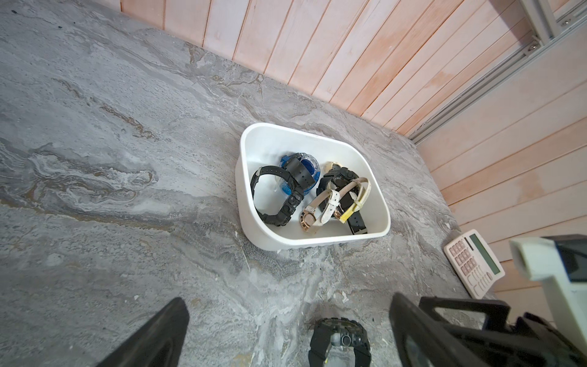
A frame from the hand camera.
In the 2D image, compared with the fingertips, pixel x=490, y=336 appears lower.
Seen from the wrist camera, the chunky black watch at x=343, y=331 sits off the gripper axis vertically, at 13.9cm down.
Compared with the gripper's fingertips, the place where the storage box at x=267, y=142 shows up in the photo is higher.
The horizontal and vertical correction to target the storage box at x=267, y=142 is 3.0cm left and 0.7cm up.
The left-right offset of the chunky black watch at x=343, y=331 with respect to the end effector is 5.9cm right.
